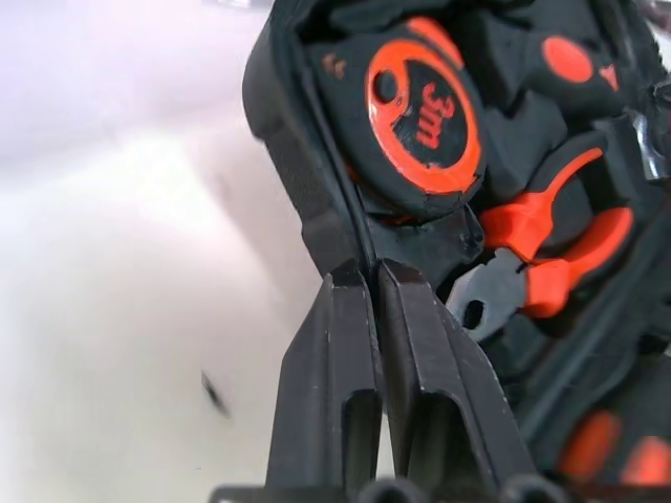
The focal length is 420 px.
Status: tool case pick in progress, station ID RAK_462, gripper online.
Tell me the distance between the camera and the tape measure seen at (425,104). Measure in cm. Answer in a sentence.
Measured from the camera, the tape measure seen at (425,104) is 9.9 cm away.
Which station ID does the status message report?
The status message reports station ID RAK_462.
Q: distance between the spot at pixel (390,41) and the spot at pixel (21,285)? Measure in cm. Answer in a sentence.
The distance of the spot at pixel (390,41) from the spot at pixel (21,285) is about 14.1 cm.
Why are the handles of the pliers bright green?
The handles of the pliers aren't green; they are orange-red and black.
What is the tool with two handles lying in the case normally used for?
Pliers like these are normally used for gripping, bending or cutting things such as wire.
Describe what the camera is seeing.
A dark gripper is reaching in from the bottom, with its jaws at the edge of a black tool case. The case holds several hand tools in moulded slots, including a tape measure and pliers. It rests on a pale, mostly bare surface.
